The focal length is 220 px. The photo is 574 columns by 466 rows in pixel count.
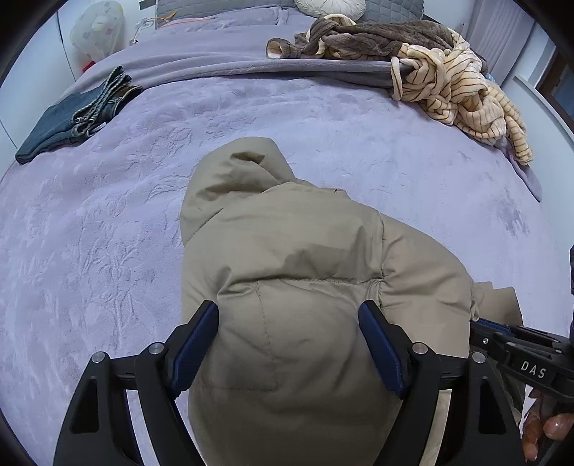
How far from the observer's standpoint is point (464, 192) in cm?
26.2

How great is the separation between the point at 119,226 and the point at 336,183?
246 millimetres

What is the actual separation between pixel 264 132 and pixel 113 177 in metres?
0.209

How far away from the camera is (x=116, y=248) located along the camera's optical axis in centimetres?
17.6

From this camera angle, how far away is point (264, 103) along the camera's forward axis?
0.965 feet

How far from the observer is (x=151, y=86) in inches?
12.83

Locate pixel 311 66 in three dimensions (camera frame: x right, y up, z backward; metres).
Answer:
(0.045, 0.345, -0.322)

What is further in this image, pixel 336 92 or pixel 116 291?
pixel 336 92

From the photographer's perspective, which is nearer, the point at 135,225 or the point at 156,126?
the point at 135,225

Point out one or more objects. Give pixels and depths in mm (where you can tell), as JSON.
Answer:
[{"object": "beige puffer jacket", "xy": [294, 286]}, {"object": "lavender bedspread", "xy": [107, 233], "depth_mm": 179}]

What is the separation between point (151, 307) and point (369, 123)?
0.381 metres

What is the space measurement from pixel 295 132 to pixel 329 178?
8.6cm

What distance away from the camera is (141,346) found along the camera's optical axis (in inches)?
5.85

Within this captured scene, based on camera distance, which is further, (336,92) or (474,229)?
(336,92)

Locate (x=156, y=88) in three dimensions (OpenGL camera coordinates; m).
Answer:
(-0.281, 0.334, -0.318)

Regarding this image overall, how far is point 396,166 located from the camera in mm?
262

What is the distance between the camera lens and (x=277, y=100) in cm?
30.5

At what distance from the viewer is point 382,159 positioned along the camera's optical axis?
263mm
